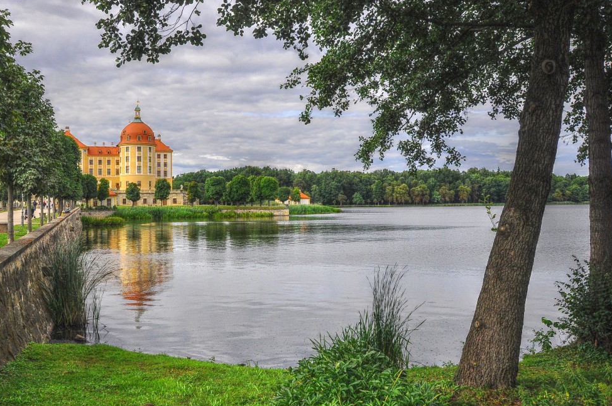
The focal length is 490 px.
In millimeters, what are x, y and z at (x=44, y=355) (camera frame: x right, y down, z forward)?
(-3392, 1978, 6220)

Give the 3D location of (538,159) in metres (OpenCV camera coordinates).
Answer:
(2.12, -0.40, 4.60)

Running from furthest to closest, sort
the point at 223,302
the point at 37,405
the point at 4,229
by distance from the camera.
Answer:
the point at 4,229 > the point at 223,302 > the point at 37,405

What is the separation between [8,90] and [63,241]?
5010 mm

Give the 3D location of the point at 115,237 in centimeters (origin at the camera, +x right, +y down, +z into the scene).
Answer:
(-1384, 250, 3488)

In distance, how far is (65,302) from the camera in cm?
917

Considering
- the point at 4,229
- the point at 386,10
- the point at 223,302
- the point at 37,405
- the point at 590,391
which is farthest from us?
the point at 4,229

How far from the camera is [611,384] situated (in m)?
4.23

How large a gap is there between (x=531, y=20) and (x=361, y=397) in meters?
6.77

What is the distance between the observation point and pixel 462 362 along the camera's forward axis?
4679 millimetres

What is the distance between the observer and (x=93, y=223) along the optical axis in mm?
50962

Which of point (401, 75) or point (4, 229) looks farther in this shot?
point (4, 229)

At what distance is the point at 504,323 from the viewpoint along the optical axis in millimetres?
4567

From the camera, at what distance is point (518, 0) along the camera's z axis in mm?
6090

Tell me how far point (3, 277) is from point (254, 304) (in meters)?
7.59

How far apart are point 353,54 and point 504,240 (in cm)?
429

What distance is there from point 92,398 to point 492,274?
394 centimetres

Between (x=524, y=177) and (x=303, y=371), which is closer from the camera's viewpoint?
(x=303, y=371)

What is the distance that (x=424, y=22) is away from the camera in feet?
24.3

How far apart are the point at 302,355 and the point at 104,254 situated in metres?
18.3

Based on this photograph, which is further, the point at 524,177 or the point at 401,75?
the point at 401,75

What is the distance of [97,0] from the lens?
4.53 meters

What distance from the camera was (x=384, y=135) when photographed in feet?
30.5
